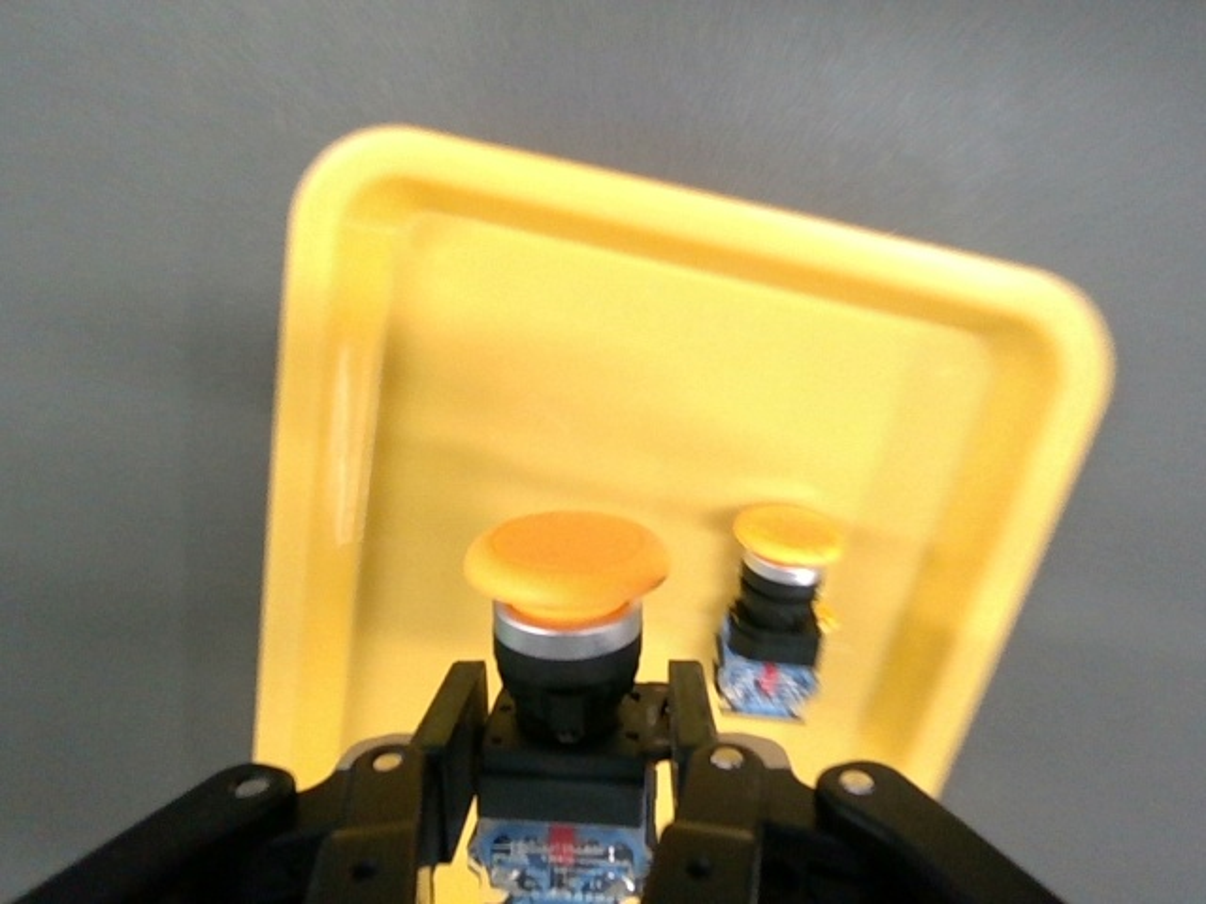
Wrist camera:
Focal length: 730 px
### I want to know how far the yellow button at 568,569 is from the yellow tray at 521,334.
6.1 inches

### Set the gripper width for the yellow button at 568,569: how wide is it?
1.5 inches

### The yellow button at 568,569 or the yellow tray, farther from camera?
The yellow tray

